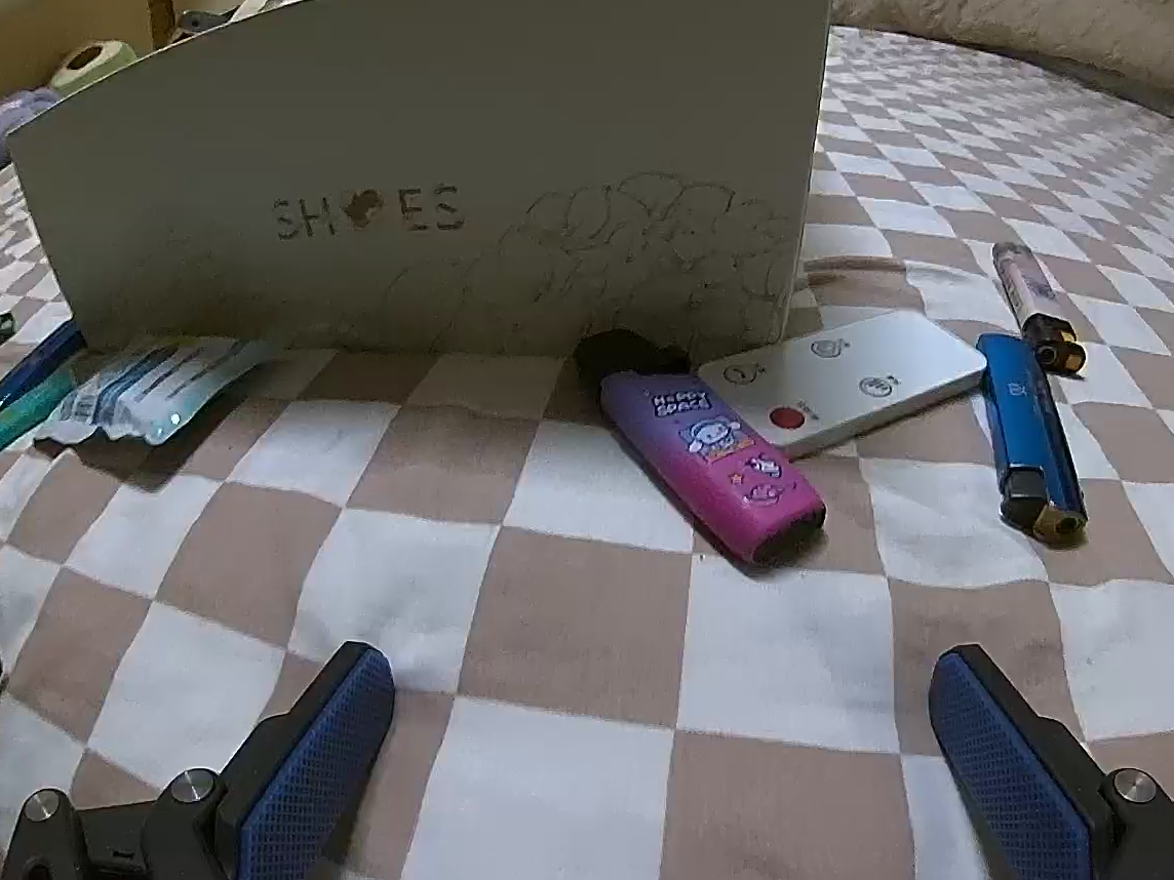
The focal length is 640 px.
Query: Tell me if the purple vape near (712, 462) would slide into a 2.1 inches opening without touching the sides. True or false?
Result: true
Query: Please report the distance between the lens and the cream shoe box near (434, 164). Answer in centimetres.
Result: 14.2 centimetres
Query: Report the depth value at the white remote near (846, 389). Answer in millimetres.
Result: 161 millimetres
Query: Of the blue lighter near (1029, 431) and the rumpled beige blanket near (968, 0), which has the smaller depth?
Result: the blue lighter
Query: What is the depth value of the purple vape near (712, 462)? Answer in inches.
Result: 5.1 inches
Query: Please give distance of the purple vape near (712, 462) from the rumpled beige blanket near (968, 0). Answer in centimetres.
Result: 100.9 centimetres
